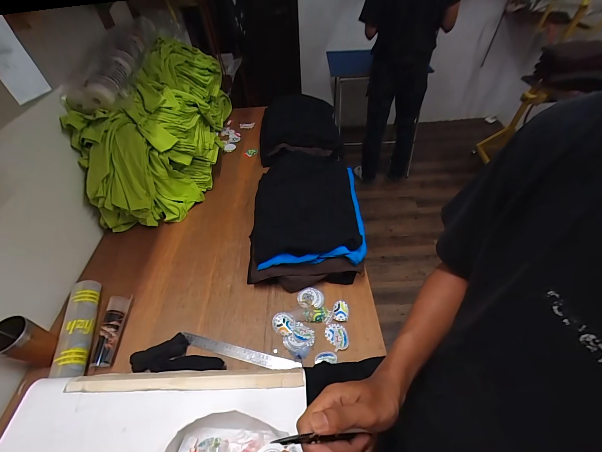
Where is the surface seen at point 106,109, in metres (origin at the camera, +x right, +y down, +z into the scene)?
(-0.610, -0.364, 0.837)

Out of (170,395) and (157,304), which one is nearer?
(170,395)

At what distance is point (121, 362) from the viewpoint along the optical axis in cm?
65.3

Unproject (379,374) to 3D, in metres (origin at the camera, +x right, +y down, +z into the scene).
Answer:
(0.100, 0.188, 0.338)

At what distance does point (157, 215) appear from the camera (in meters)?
0.95

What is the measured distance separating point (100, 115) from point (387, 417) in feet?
3.40

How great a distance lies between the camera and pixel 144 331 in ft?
2.32

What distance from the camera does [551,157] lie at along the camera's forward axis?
0.23m

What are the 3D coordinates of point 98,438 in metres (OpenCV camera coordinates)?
(-0.329, 0.344, 0.434)

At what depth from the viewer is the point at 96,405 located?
461mm

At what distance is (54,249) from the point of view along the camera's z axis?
883 millimetres

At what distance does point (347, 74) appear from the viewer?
2005 mm

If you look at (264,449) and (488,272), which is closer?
(264,449)

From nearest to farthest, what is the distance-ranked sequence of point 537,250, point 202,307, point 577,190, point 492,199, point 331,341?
point 577,190 → point 537,250 → point 492,199 → point 331,341 → point 202,307

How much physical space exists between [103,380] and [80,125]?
0.73 metres

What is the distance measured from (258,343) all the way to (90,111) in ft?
2.83

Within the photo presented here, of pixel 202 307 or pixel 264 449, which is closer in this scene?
pixel 264 449

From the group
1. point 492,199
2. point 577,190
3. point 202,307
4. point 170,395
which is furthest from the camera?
point 202,307

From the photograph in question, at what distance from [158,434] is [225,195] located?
0.78 m

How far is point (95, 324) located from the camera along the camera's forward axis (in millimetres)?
716

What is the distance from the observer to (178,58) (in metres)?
1.08

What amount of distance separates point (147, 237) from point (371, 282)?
1.27 metres

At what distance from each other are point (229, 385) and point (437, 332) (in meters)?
0.37
